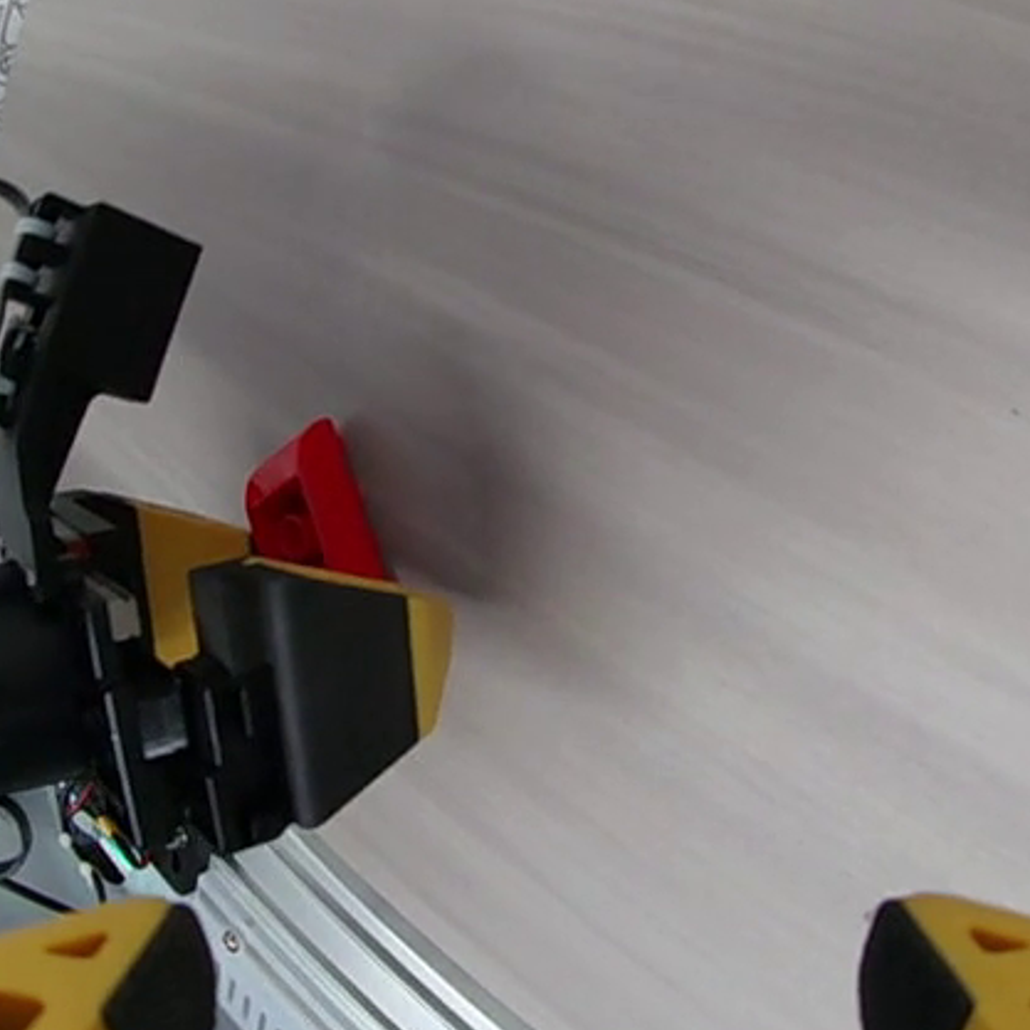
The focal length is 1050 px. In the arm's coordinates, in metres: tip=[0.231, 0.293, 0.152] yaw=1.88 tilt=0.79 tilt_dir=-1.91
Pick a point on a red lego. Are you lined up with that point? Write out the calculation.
Red lego: pixel (302, 500)
Where the gripper would land if lowered straight down: (996, 654)
Gap right in the image ≈ -0.197 m
Gap up in the image ≈ 0.024 m
Image right, in the arm's axes = (cos(yaw), sin(yaw)) = (cos(1.88), sin(1.88)) = (-0.304, 0.953)
Image up, in the arm's axes = (-sin(yaw), cos(yaw)) = (-0.953, -0.304)
Move = gap right × image right + gap up × image up = -0.197 × (-0.304, 0.953) + 0.024 × (-0.953, -0.304) = (0.037, -0.195) m
Goal = tip + move = (0.231, 0.293) + (0.037, -0.195) = (0.268, 0.098) m
Distance to move = √(0.037² + (-0.195)²) = 0.198 m
Lined up (within 0.02 m)? 0.198 ≥ 0.02, so no
